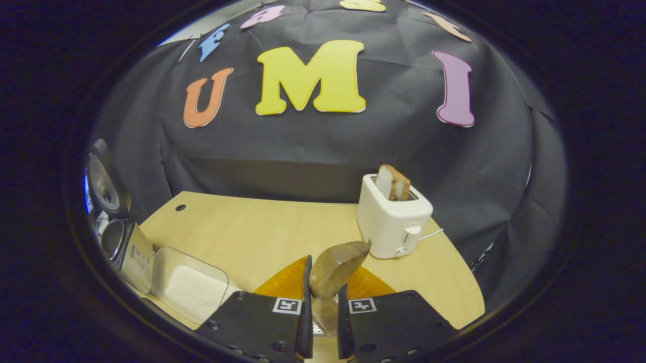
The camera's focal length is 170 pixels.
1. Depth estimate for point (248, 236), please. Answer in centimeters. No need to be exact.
43 cm.
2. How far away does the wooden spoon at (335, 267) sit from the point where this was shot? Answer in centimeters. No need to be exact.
8 cm.
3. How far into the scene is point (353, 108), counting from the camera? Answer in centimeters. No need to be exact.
41 cm.
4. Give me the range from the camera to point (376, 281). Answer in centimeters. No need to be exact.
9 cm.
